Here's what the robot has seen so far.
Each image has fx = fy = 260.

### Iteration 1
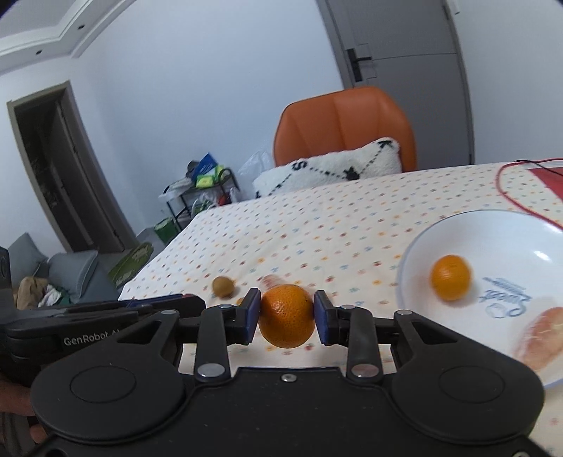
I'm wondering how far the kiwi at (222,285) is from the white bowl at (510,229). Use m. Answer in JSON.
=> {"estimate_m": 0.34}
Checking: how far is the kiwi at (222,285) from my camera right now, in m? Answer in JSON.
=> {"estimate_m": 0.30}
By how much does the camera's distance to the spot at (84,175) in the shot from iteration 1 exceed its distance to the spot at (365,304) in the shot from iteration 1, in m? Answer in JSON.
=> {"estimate_m": 1.87}

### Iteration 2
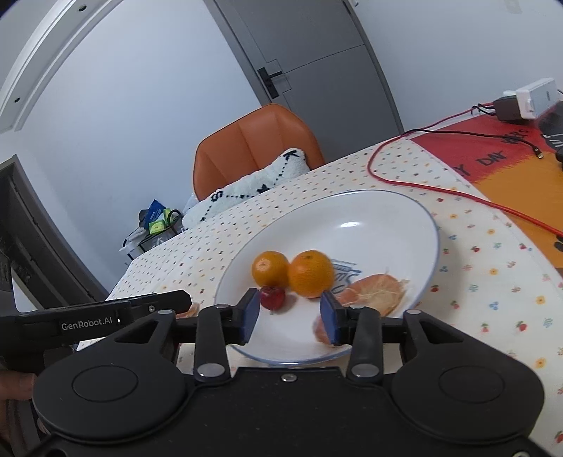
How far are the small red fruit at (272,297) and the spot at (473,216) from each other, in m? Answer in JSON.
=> {"estimate_m": 0.21}
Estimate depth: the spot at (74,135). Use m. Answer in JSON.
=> {"estimate_m": 1.68}
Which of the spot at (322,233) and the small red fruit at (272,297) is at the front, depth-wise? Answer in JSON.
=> {"estimate": "small red fruit at (272,297)"}
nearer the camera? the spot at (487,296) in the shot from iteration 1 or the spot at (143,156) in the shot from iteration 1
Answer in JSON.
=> {"estimate": "spot at (487,296) in the shot from iteration 1"}
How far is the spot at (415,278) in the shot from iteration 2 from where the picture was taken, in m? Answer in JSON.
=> {"estimate_m": 0.17}
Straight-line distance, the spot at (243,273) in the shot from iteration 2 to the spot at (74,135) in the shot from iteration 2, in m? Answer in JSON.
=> {"estimate_m": 2.55}
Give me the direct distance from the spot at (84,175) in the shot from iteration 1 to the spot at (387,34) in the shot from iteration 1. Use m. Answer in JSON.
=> {"estimate_m": 3.02}
